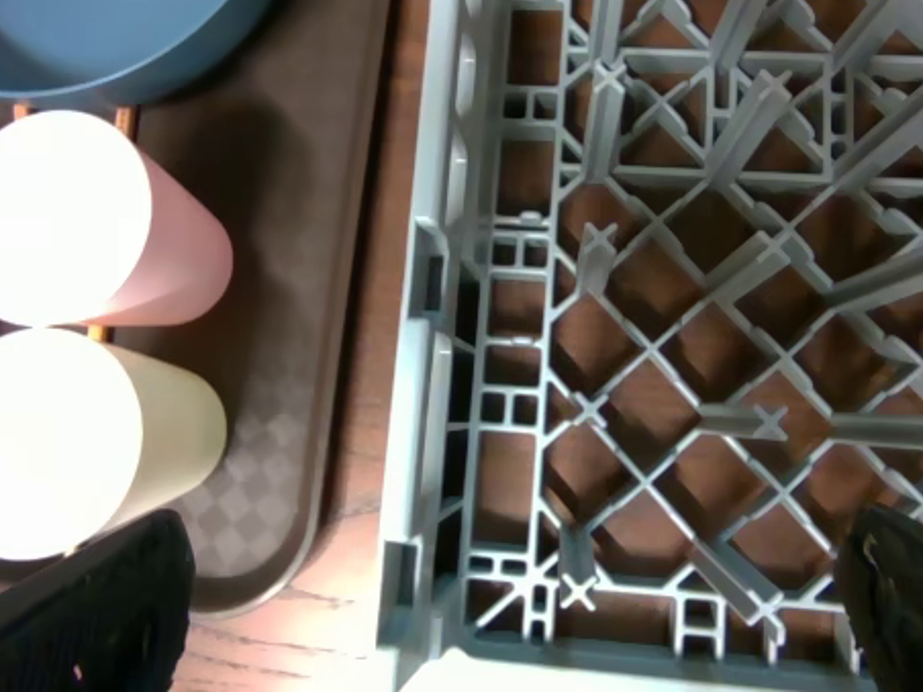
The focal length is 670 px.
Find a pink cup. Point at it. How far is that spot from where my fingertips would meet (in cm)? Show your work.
Where the fingertips would meet: pixel (502, 564), depth ≈ 9.5 cm
Pink cup: pixel (86, 241), depth ≈ 22.7 cm
Ahead = object depth − fingertip depth = 22.7 − 9.5 = 13.2 cm
Right of the fingertips ≈ -14.4 cm
Down from the fingertips ≈ -6.2 cm
Straight-line distance = √(ahead² + right² + down²) = √(13.2² + (-14.4)² + (-6.2)²) = 20.5 cm
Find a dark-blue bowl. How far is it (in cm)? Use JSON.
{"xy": [72, 31], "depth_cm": 33.1}
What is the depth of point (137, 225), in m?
0.225
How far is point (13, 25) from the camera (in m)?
0.327
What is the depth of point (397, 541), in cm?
19.5
